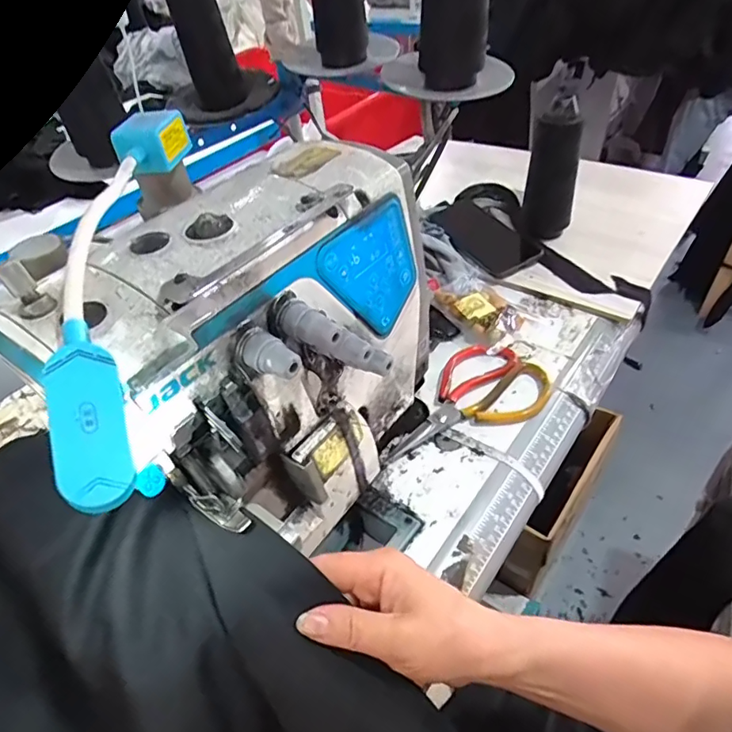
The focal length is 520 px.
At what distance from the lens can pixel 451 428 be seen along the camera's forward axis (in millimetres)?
498

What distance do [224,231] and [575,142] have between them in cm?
47.9

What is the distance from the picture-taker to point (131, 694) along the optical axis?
0.884ft

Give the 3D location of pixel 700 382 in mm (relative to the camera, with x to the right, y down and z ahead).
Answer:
(1015, 49, 1573)

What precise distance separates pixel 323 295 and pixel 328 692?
0.237 meters

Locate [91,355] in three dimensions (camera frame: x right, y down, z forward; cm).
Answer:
(-12.8, -0.5, 24.2)

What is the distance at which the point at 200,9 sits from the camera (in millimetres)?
503

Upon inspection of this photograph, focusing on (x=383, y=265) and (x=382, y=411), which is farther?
(x=382, y=411)

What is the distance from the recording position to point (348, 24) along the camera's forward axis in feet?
1.681

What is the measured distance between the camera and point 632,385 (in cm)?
155.8

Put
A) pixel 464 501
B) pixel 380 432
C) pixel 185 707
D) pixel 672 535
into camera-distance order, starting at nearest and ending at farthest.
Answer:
pixel 185 707 < pixel 464 501 < pixel 380 432 < pixel 672 535

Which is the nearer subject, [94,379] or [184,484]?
[94,379]

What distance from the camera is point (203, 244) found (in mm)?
315

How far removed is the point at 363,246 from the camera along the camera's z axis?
1.239ft

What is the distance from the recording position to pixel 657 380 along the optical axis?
1.572 m

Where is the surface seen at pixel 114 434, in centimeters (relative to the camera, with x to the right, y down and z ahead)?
(-11.2, 3.0, 23.1)

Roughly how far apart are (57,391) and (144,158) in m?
0.226

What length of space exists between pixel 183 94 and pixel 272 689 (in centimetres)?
59.2

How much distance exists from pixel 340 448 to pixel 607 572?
103.2 cm

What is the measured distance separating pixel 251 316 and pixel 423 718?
247 mm

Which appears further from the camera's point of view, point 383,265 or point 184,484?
point 383,265

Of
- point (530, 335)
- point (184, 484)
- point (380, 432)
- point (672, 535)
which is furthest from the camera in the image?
point (672, 535)

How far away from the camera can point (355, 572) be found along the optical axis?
1.014 feet
